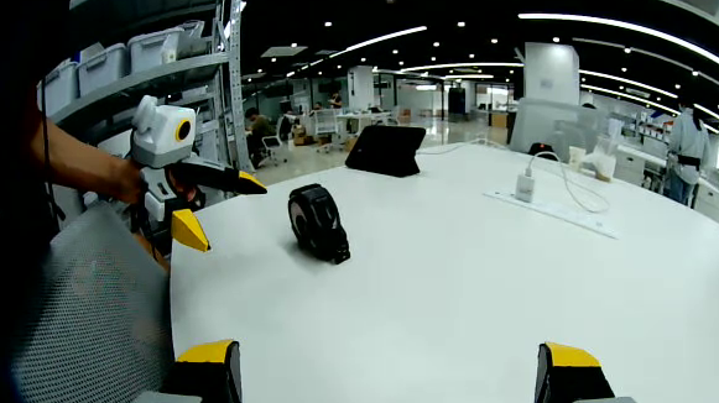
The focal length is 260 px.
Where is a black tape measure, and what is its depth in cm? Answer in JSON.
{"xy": [313, 212], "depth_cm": 30.7}
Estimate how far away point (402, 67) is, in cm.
516.0
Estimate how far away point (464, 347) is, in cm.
19.6
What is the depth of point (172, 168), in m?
0.230
